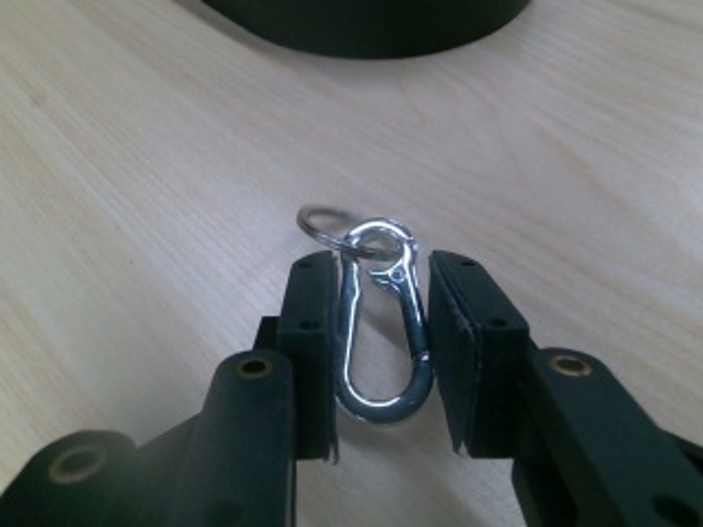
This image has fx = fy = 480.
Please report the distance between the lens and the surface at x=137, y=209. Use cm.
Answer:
14.4 centimetres
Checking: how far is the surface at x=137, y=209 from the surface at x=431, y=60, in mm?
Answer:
117 millimetres
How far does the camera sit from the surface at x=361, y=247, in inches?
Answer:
4.4 inches
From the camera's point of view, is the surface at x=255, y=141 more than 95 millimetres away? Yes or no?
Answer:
Yes
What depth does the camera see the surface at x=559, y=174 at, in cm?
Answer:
15.0 centimetres
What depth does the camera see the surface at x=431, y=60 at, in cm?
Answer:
17.7 centimetres
